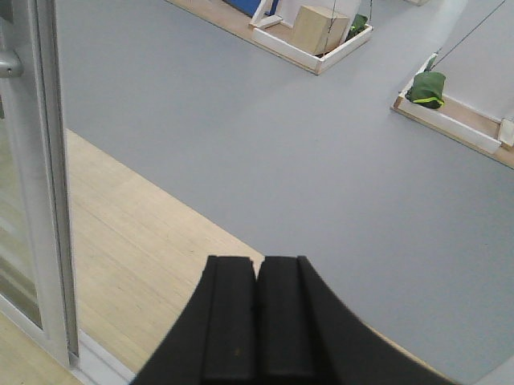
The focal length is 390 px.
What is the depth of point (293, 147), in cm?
192.8
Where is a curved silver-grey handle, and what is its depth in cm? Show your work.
Pixel: (11, 68)
Opposite edges: (11, 50), (11, 77)
Apparent size = 77 - 50 = 27 px
Physical size ≈ 3.0 cm
Distance = focal length · physical size / apparent size = 390 · 3.0 / 27 = 43.3 cm
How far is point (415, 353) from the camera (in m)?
1.263
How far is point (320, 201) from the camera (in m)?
1.677
